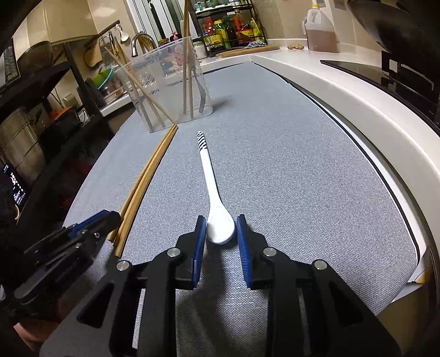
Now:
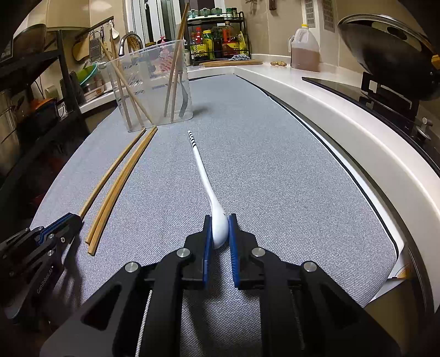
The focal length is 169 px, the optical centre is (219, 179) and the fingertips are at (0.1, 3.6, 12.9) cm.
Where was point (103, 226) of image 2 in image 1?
[128, 229]
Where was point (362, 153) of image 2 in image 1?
[386, 145]
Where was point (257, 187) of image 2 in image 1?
[278, 186]
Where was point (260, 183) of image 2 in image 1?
[281, 181]
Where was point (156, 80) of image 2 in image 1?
[170, 77]
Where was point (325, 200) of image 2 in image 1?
[348, 197]
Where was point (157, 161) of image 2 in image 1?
[178, 161]
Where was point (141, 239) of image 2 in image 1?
[164, 242]
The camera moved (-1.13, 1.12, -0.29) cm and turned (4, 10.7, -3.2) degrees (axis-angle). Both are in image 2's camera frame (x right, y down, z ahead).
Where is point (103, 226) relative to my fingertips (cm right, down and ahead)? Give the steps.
Match in image 1: (128, 229)
Lens distortion: too large to triangulate
Estimated depth ≈ 13.4 cm
Right of the camera ≈ -11.5 cm
Down from the camera ≈ 4.6 cm
From the fingertips = (right, down, depth) - fingertips = (-11.5, 4.6, 13.4) - (0.1, 3.6, 12.9) = (-11.6, 1.0, 0.5) cm
Between the fingers? no
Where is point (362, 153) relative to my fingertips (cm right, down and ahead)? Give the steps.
Match in image 1: (386, 145)
Lens distortion: too large to triangulate
Estimated depth ≈ 13.3 cm
Right of the camera ≈ 15.4 cm
Down from the camera ≈ -2.9 cm
From the fingertips = (right, down, depth) - fingertips = (15.4, -2.9, 13.3) - (0.1, 3.6, 12.9) = (15.3, -6.5, 0.4) cm
Between the fingers? no
